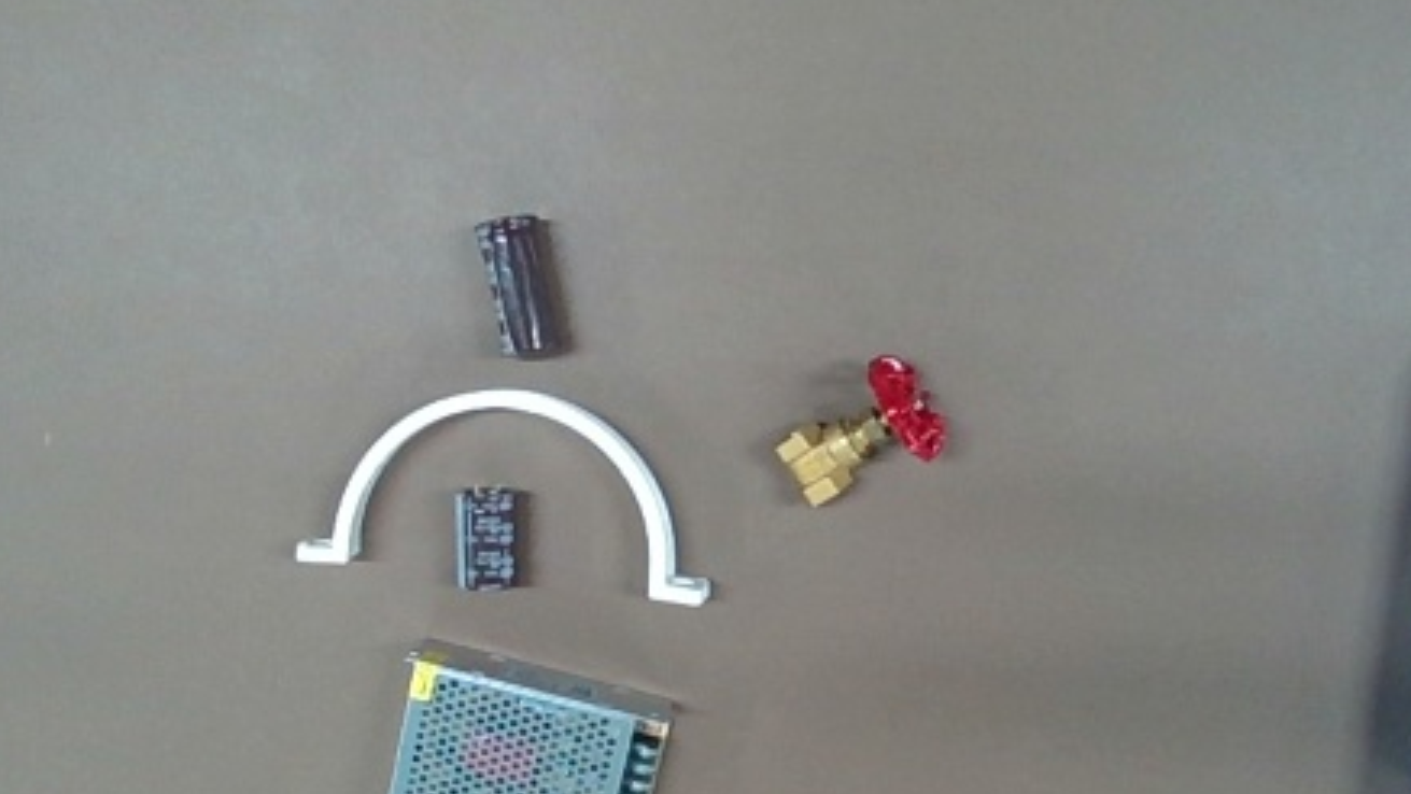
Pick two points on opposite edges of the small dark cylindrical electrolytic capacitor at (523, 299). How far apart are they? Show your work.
Real size ≈ 6.4 cm
Opposite edges: (507, 216), (534, 356)
Apparent size = √((534 - 507)² + (356 - 216)²) = 143 px
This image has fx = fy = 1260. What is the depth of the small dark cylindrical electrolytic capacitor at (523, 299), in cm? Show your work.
Distance from the camera = focal length × real size / apparent size = 1260 × 6.4 / 143 = 56.4 cm
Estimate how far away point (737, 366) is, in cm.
59.7
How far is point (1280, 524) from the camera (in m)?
0.597
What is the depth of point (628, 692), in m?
0.632
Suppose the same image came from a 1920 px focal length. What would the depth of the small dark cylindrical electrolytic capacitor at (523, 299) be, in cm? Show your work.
Distance from the camera = focal length × real size / apparent size = 1920 × 6.4 / 143 = 85.9 cm
